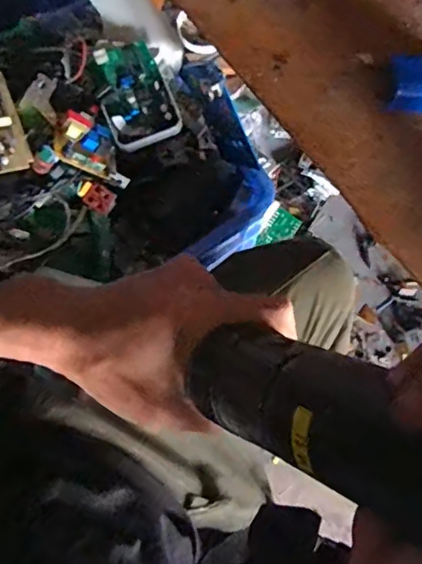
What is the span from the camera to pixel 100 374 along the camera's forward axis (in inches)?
11.97

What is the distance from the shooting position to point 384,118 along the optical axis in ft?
1.460

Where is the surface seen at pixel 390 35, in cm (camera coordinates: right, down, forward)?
(15.0, -20.6, 45.6)

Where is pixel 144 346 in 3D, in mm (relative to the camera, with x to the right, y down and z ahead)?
(-35, 33, 297)

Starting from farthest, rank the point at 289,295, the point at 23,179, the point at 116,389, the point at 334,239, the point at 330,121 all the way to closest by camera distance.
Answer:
the point at 334,239 → the point at 23,179 → the point at 289,295 → the point at 330,121 → the point at 116,389

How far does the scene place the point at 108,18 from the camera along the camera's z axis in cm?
76.7

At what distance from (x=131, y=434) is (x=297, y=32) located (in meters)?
0.394

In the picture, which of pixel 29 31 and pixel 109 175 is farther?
pixel 29 31

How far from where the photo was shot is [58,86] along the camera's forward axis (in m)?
0.683

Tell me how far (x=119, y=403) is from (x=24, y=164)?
0.433 metres

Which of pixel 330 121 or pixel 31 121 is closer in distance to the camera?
pixel 330 121

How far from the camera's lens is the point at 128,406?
11.84 inches

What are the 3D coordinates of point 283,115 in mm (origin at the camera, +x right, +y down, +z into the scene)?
(59, -137, 455)

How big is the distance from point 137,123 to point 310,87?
33.1 cm

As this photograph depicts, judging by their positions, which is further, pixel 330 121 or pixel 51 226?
pixel 51 226

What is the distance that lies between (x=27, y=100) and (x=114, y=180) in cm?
14.0

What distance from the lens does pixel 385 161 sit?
44.3cm

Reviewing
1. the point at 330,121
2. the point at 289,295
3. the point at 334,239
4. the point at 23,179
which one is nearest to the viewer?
the point at 330,121

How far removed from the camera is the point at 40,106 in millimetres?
675

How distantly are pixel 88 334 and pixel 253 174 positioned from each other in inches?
20.53

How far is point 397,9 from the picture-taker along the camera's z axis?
1.511 feet

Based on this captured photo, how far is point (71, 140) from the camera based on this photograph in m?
0.651

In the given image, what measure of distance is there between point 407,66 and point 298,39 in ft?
0.316
